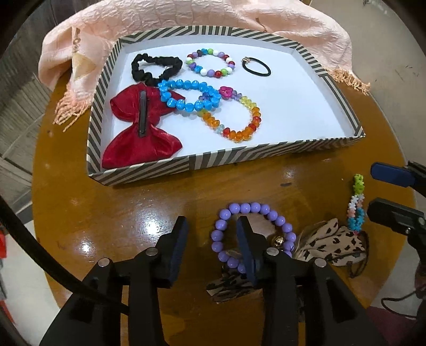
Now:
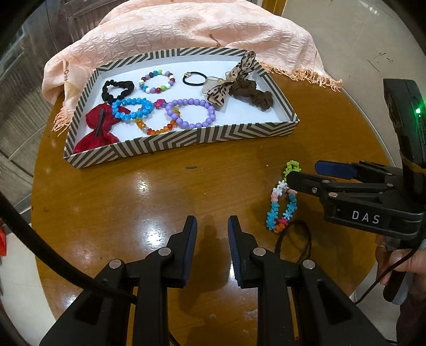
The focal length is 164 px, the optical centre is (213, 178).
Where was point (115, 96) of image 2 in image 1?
[155, 76]
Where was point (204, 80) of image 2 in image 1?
[266, 70]
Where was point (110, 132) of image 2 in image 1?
[160, 127]
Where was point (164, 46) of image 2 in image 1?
[209, 22]
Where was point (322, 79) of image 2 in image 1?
[356, 81]
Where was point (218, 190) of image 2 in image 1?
[312, 210]
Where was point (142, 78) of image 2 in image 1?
[190, 56]
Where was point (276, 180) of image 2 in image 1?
[348, 194]
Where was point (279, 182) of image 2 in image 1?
[353, 197]
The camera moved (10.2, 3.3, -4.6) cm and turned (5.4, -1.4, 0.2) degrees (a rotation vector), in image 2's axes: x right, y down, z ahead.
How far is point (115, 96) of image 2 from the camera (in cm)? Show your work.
In image 1: (155, 76)
Lens distortion: too large to triangulate
Estimated depth ≈ 22.7 cm
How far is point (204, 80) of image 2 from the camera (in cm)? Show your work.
In image 1: (266, 70)
Lens distortion: too large to triangulate
Estimated depth ≈ 25.9 cm
